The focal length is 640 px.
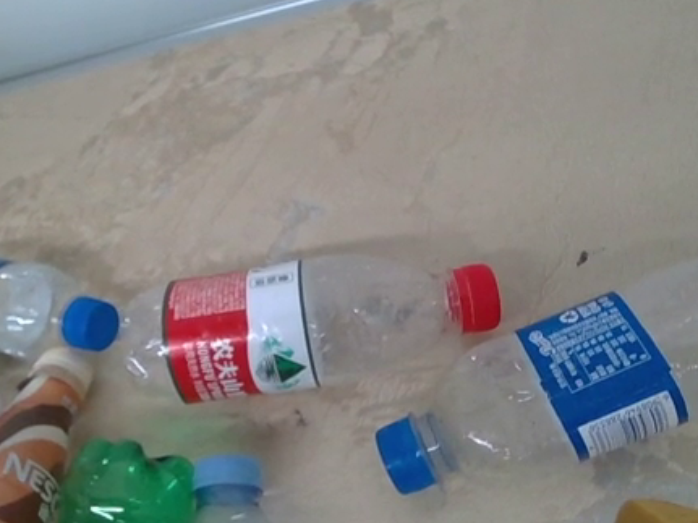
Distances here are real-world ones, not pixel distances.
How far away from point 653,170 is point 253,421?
0.244 metres

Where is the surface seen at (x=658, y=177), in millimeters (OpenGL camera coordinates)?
(157, 42, -344)

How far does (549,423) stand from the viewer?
24.1 centimetres

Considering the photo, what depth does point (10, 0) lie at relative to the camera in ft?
1.998

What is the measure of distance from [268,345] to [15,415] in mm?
136

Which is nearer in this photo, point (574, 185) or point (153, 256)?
point (574, 185)

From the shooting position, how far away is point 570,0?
1.412 feet

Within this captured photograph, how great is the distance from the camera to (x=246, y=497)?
27.6 centimetres

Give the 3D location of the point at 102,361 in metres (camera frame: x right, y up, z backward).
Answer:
(-0.150, -0.061, -0.372)

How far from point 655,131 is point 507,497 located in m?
0.211

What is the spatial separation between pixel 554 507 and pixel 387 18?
0.349 metres

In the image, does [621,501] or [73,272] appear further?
[73,272]

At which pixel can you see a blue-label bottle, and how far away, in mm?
[583, 384], 242 mm

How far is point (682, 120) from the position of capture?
358 mm

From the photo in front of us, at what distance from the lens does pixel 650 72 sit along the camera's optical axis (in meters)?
0.382

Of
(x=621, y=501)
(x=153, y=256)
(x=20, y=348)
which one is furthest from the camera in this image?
(x=153, y=256)

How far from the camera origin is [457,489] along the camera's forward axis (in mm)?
283

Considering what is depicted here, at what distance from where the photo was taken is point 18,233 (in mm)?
459
